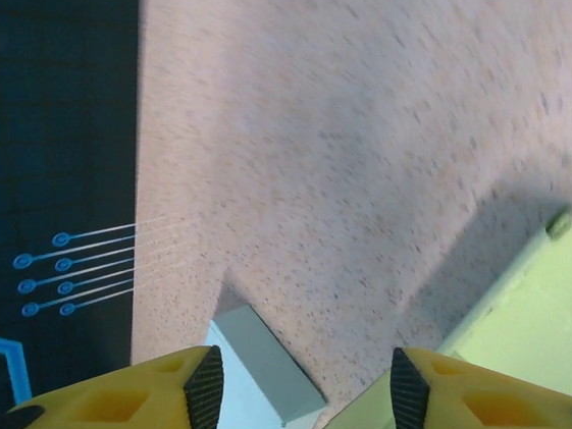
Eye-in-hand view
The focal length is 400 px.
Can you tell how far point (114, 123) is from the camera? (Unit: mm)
427 mm

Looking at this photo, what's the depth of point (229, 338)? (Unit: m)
0.317 m

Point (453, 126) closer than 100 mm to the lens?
no

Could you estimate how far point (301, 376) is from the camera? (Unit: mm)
311 mm

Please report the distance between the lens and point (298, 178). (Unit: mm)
279 mm

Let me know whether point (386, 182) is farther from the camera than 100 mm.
yes

